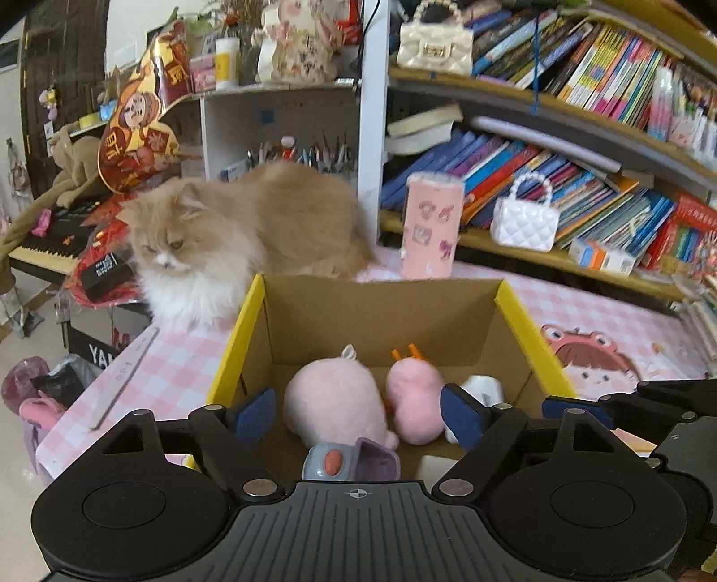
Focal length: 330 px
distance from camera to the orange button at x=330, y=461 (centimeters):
18
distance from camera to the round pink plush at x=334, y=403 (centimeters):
24
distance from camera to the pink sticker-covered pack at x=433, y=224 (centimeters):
46
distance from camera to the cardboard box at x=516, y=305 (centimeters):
28
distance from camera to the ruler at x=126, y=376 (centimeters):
32
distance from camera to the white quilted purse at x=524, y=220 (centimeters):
53
